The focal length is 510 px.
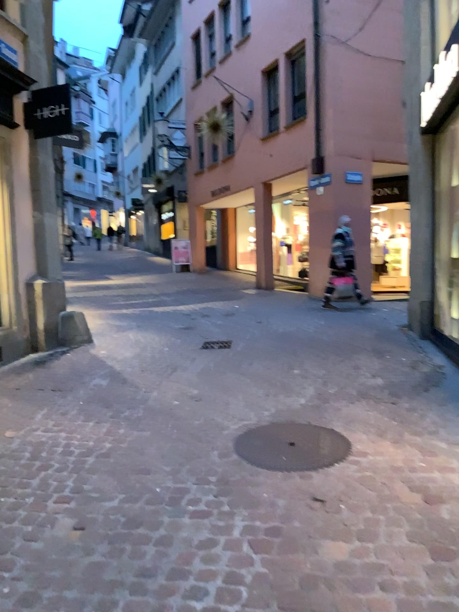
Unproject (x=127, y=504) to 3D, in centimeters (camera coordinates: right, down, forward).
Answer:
(-50, 100, 249)

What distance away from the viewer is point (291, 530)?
219cm

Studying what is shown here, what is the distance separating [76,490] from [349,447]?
61.0 inches

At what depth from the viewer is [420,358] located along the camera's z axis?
493cm

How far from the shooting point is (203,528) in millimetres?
2256

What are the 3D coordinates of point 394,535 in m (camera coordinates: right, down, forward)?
(0.69, 0.98, 2.10)

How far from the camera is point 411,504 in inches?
91.7

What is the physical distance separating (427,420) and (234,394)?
1.47m

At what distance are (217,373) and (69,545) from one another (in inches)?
100

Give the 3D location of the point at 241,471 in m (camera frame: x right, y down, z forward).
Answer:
(0.07, 0.94, 2.79)

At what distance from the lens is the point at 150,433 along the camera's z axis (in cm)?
339

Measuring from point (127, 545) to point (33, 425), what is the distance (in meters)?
1.73

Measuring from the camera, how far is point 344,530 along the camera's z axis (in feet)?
7.09

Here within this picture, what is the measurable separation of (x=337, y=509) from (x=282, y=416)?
1.27 m

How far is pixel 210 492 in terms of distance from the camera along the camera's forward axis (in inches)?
101

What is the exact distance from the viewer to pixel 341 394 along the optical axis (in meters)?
3.97

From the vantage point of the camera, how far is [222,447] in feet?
10.2
